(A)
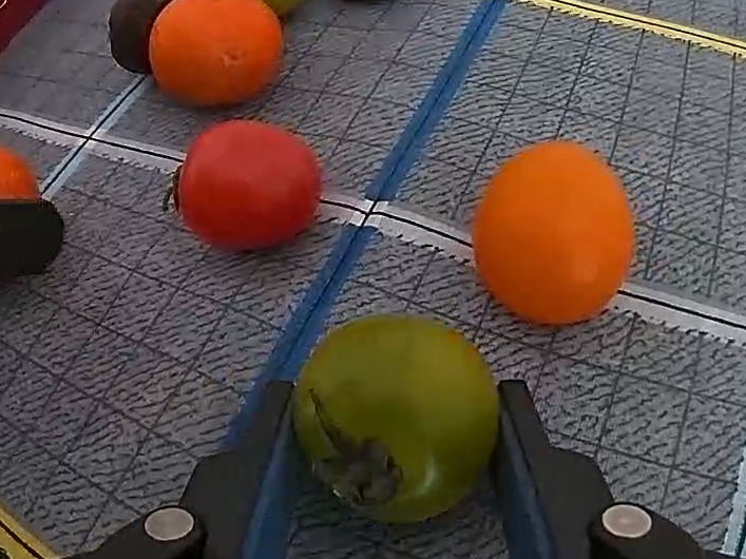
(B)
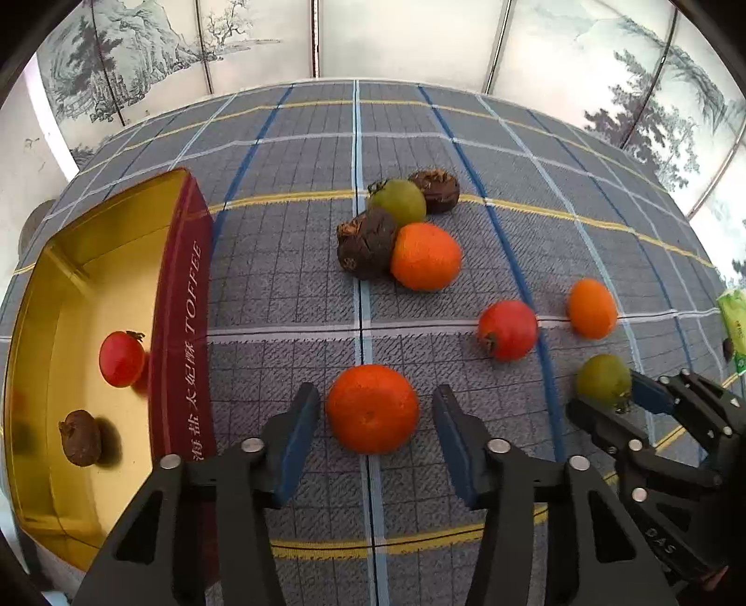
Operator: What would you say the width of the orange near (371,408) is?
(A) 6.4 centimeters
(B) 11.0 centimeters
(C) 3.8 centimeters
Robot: (C)
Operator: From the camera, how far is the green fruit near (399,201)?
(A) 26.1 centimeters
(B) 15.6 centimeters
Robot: (B)
